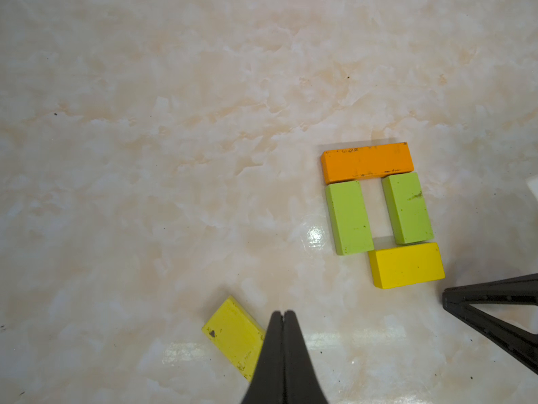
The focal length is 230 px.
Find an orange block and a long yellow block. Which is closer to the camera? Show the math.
Orange block: pixel (367, 163), depth ≈ 21.6 cm
Long yellow block: pixel (233, 335), depth ≈ 17.2 cm
Compare the depths: 17.2 < 21.6
Closer: long yellow block
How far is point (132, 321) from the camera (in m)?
0.180
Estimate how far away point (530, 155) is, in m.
0.256
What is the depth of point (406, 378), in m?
0.193
